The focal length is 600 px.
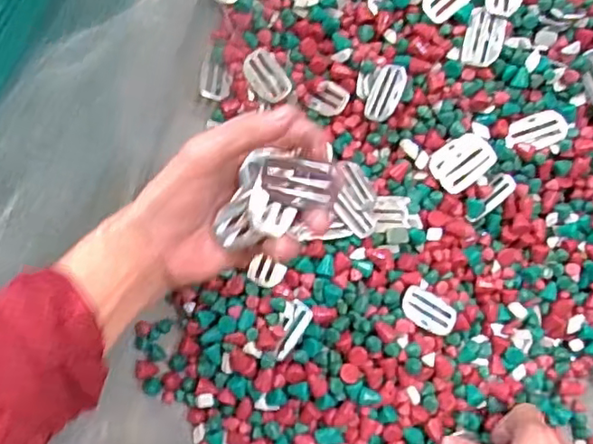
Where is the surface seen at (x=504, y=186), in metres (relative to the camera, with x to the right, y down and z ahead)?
(0.169, -0.029, 0.487)

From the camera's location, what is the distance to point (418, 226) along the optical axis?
19.00 inches

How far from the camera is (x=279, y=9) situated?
1.646 feet

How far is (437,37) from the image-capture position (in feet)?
1.561

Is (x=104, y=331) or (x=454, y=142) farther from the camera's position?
(x=454, y=142)

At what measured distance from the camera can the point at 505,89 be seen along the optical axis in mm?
477

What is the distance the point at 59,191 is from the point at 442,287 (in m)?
0.296

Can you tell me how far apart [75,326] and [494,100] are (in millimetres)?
354

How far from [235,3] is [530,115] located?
0.854ft

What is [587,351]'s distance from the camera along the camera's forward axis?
1.622 feet

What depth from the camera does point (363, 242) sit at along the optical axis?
47.8 cm

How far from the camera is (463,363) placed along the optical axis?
1.563ft

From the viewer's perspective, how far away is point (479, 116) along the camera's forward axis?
0.487 meters

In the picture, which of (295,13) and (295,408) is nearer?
(295,408)

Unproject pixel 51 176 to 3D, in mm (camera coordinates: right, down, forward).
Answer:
(-151, -28, 370)

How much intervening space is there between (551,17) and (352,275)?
25.4 centimetres

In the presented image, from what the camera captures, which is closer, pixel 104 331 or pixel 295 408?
pixel 104 331

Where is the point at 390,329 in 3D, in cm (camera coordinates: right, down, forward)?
(7.2, 8.3, 46.0)

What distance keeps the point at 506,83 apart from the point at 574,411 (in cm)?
27.5

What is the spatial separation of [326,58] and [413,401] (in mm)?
276

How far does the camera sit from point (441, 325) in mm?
473

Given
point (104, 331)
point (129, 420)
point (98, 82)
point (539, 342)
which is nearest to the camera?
point (104, 331)

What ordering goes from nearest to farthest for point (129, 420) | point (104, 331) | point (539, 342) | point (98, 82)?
point (104, 331)
point (98, 82)
point (129, 420)
point (539, 342)
